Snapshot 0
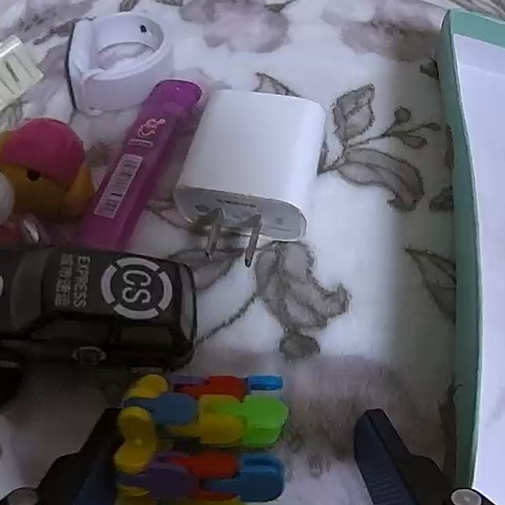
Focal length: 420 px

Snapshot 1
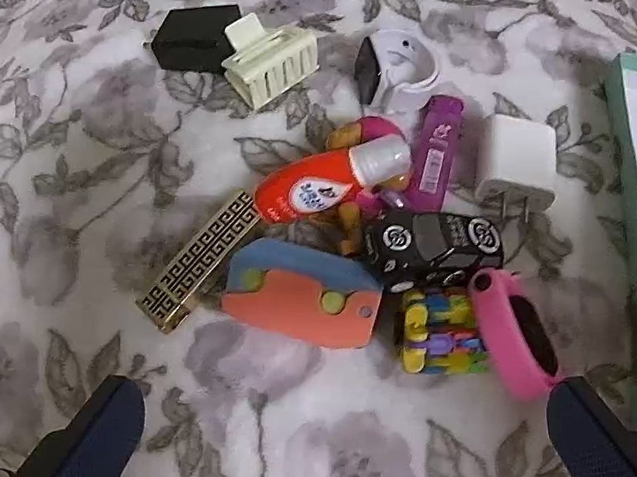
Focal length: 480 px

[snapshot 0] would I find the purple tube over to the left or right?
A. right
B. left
B
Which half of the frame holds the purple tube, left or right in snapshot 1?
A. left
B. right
B
